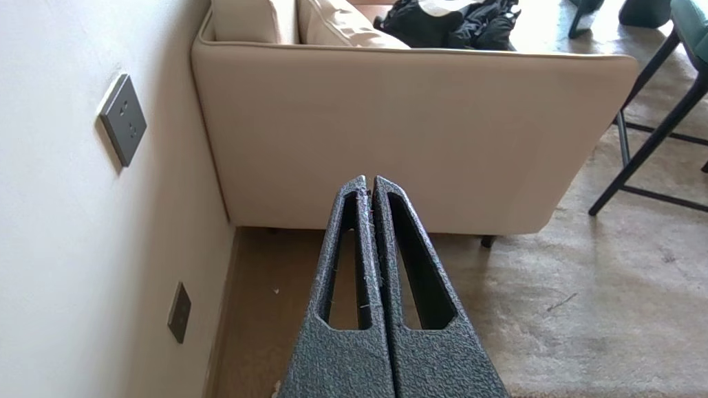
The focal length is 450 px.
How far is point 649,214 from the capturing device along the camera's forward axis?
4.869 feet

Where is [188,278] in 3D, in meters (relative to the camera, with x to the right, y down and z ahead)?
(-0.312, 0.150, 0.828)

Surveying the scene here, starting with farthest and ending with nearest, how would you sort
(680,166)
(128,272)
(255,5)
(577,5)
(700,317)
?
(577,5) → (680,166) → (700,317) → (255,5) → (128,272)

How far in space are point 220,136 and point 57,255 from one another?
55.3 cm

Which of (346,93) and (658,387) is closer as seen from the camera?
(346,93)

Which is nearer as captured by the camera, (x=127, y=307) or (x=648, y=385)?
(x=127, y=307)

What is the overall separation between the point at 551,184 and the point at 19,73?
3.359 feet

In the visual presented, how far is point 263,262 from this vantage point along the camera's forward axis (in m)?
1.275

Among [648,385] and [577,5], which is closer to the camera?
[648,385]

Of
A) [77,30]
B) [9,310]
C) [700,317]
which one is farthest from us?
[700,317]

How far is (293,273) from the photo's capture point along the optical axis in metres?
1.258

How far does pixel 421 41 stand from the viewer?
3.927 ft

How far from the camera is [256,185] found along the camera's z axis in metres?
1.051

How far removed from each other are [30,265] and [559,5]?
2747 millimetres

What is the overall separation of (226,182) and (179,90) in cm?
32.2

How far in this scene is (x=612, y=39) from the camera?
2291mm

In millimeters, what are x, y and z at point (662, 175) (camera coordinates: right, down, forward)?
(1065, -79, 1609)

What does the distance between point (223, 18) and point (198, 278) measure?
498 millimetres

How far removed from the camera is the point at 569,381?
110.4cm

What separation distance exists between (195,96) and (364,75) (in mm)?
321

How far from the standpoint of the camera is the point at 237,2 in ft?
2.541

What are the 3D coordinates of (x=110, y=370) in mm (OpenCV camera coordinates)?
(-297, 209, 523)

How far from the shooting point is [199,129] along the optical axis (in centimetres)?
87.3
